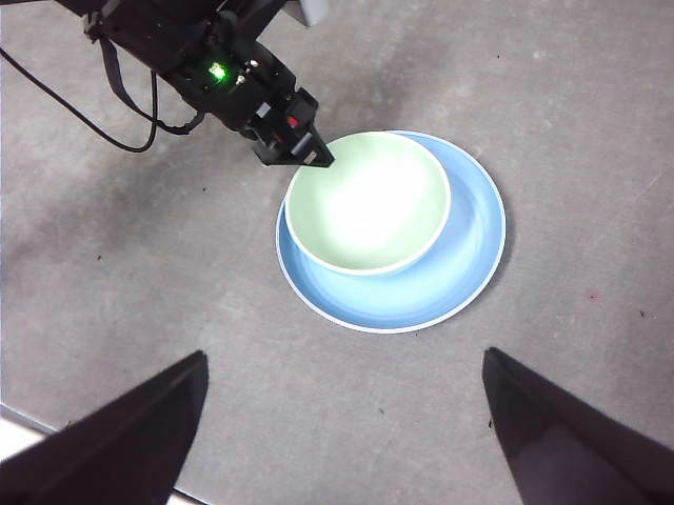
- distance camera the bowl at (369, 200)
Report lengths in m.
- 0.440 meters from the camera.
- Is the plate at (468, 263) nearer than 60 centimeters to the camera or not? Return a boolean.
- True
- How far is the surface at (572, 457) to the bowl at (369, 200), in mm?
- approx 367 millimeters
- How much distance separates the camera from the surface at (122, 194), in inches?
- It's 19.8 inches away.
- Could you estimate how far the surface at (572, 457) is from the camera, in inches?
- I'd say 3.3 inches.
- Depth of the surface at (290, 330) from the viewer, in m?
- That's 0.412 meters.
